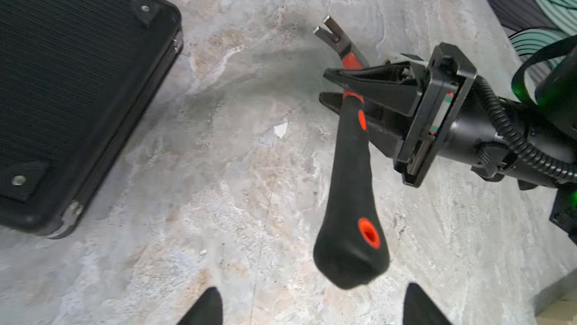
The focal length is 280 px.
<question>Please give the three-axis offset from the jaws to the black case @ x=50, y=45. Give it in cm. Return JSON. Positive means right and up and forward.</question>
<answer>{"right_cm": -21, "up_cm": 5, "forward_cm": 17}</answer>
